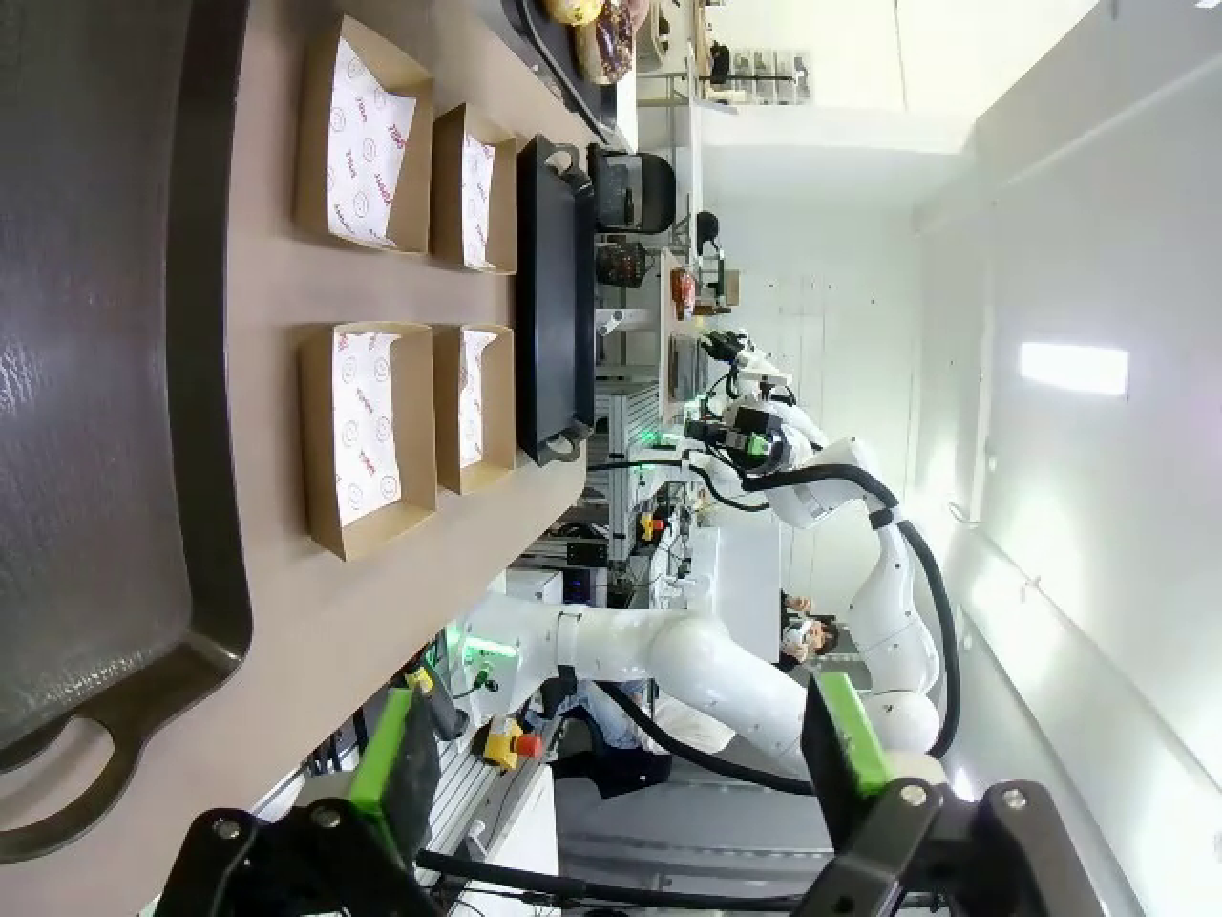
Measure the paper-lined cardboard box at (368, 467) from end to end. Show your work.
True size ≈ 15.2 cm
Edge pixels: (365, 324), (371, 551)
Size in the image = √((371 - 365)² + (551 - 324)²) = 227 px
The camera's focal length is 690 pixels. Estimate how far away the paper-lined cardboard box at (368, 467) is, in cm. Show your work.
Depth = focal length × true size / size in the image = 690 × 15.2 / 227 = 46.2 cm
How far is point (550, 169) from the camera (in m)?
0.838
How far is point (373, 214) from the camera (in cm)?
45.4
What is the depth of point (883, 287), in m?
4.293
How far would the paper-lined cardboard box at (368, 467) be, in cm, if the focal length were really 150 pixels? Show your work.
Depth = focal length × true size / size in the image = 150 × 15.2 / 227 = 10.0 cm
